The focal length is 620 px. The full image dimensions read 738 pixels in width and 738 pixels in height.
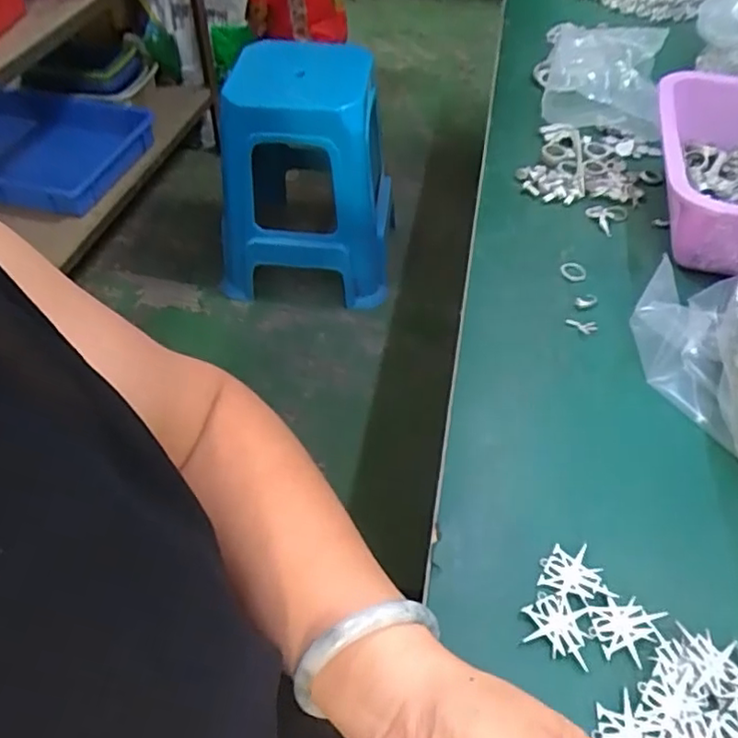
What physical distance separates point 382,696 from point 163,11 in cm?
171.2

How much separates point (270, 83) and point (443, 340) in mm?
699

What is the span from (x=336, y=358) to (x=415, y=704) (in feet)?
3.956

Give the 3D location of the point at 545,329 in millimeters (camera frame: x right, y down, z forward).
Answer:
(133, -30, 469)

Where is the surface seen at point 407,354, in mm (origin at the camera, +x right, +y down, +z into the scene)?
(92, -34, 1493)

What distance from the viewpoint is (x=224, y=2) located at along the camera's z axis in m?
1.506

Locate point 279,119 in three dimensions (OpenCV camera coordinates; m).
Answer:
(-0.171, -0.475, 1.181)

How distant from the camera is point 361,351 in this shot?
1445mm

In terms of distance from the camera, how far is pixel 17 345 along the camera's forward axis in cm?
20.9

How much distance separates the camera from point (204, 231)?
5.224 feet

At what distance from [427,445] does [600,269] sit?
0.774 meters

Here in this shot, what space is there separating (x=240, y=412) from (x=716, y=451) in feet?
1.005

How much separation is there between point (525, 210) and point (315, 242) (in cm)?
87.6

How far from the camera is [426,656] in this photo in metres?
0.248

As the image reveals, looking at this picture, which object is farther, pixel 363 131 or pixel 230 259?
pixel 230 259

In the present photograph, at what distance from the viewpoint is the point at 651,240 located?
54.5cm

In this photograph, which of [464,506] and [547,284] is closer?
[464,506]

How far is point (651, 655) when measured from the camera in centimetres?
31.9

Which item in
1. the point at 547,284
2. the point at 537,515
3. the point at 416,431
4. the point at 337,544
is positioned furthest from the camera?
the point at 416,431

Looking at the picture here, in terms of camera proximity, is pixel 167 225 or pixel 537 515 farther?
pixel 167 225

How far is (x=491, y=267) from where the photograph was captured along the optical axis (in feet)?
1.681

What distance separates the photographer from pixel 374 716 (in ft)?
0.794

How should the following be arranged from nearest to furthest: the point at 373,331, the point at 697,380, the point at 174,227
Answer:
the point at 697,380
the point at 373,331
the point at 174,227
